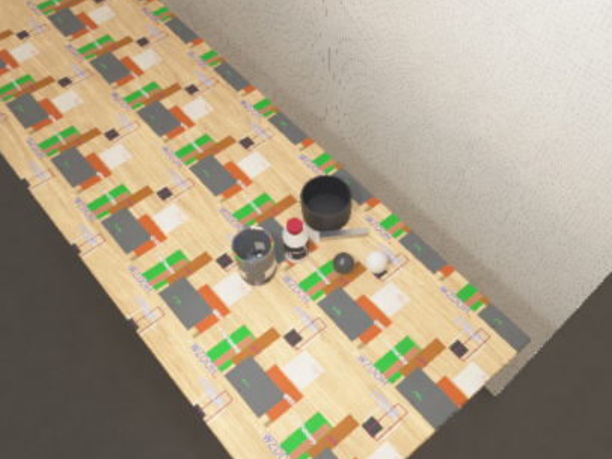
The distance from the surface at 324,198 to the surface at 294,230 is 0.18 metres.
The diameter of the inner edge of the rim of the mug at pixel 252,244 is 0.07 metres.
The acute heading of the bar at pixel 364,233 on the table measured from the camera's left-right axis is 6°.
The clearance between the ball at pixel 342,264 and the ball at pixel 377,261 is 0.02 metres.
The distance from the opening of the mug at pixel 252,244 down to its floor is 0.09 metres.
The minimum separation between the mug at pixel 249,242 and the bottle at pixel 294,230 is 0.02 metres.
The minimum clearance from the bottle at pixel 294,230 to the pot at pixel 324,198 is 0.04 metres.
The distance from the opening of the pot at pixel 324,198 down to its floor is 0.06 metres.
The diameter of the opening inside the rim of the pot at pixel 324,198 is 0.09 metres.
